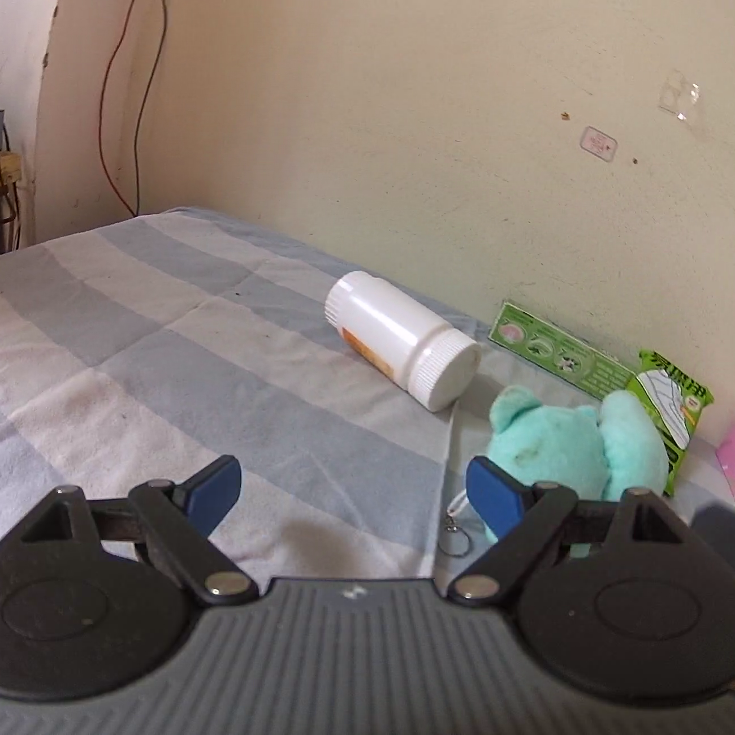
If a cloth is pulled across the picture starting from the right edge, which gets covered first: the white bottle located at <429, 358> or the teal plush bear?
Answer: the teal plush bear
If the image were flipped horizontally, which would be further left, the teal plush bear or the white bottle located at <429, 358>?
Answer: the teal plush bear
